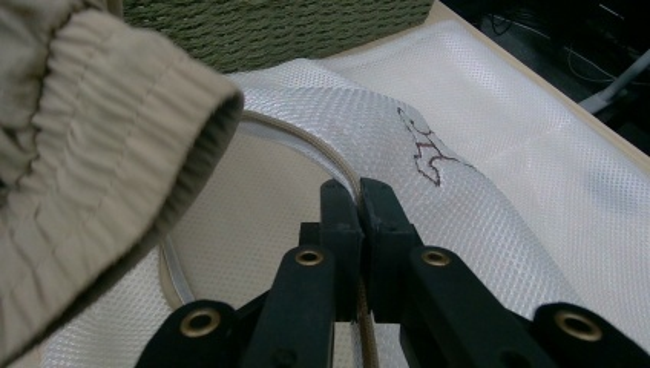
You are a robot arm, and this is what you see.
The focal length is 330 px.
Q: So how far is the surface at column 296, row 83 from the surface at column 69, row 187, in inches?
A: 9.8 inches
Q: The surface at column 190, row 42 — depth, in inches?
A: 9.9 inches
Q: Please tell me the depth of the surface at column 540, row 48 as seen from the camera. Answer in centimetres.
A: 147.6 centimetres
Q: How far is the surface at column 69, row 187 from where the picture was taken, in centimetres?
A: 8.2 centimetres
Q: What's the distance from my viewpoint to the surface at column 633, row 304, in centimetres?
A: 23.9 centimetres
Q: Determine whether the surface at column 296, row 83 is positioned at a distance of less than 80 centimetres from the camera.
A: Yes
